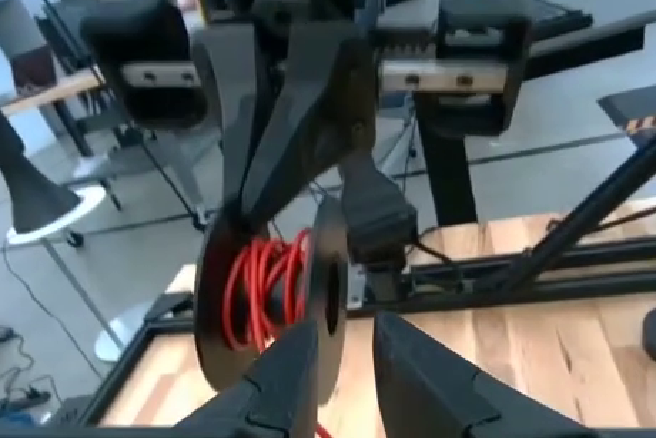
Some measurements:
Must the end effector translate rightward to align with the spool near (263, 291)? No
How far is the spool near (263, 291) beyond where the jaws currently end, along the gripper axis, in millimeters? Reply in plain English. Along the gripper's pointing direction, the spool near (263, 291) lies ahead of the fingertips by 25 millimeters.
